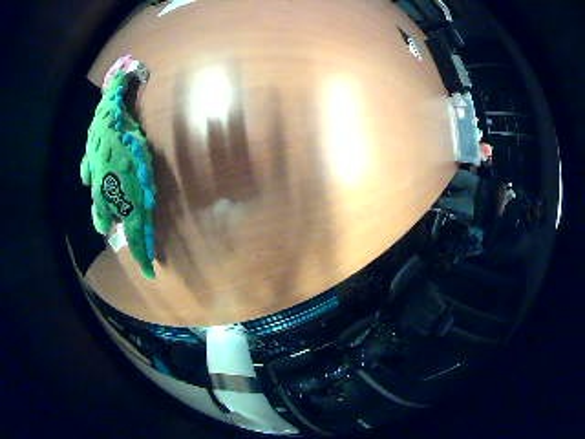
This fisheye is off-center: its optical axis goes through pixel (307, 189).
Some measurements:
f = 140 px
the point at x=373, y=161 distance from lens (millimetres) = 228
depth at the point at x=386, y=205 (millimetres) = 263
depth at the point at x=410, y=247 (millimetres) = 1693
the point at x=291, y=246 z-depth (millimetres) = 180
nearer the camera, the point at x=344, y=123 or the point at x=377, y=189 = point at x=344, y=123
